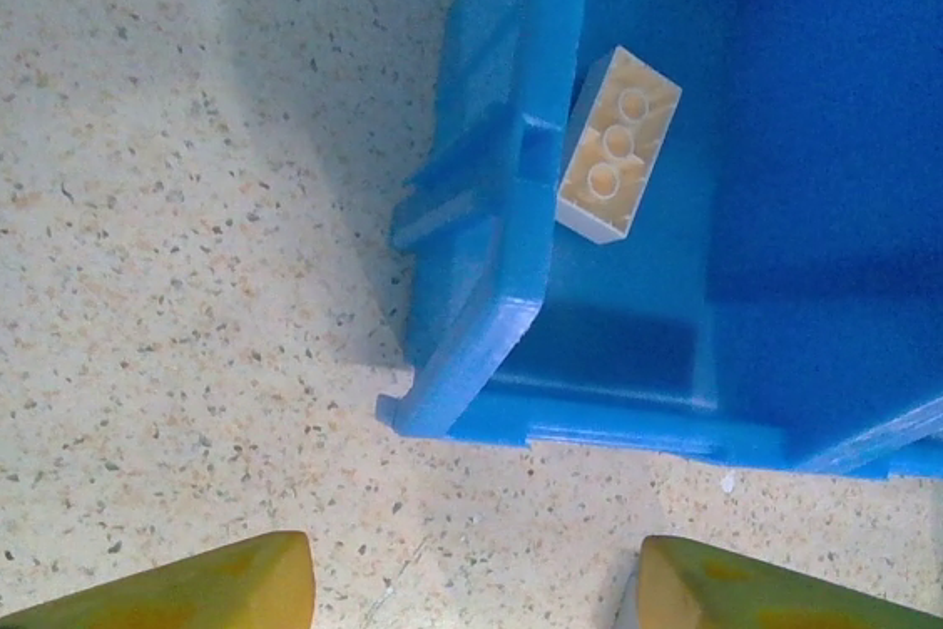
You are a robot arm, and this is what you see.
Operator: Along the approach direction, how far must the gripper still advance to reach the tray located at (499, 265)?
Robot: 52 millimetres from the fingertips.
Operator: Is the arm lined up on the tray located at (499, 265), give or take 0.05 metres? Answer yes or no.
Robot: yes
